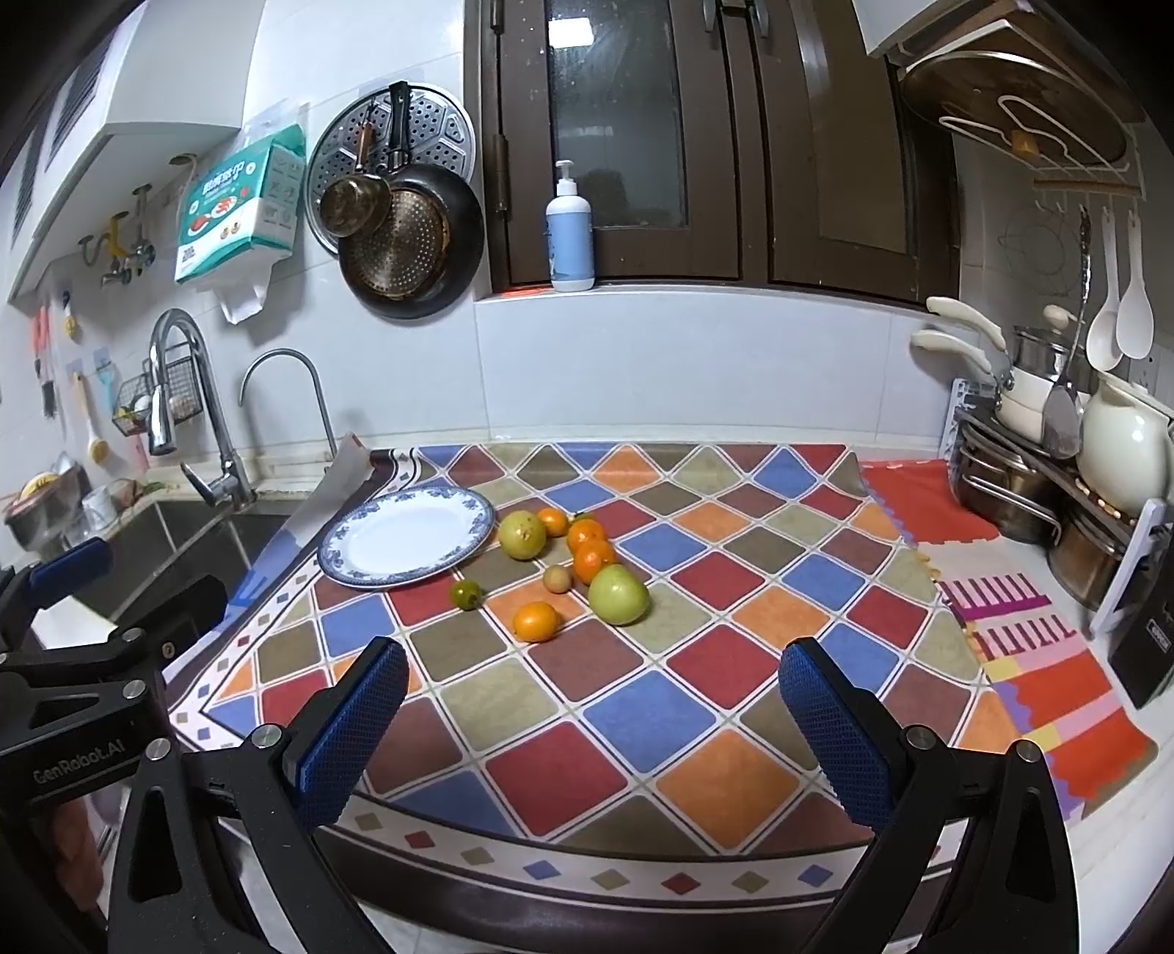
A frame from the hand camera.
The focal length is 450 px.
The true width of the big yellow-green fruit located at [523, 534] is 48 millimeters.
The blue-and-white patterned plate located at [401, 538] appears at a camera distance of 507 millimeters.
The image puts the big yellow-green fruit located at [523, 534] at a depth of 440 millimeters.
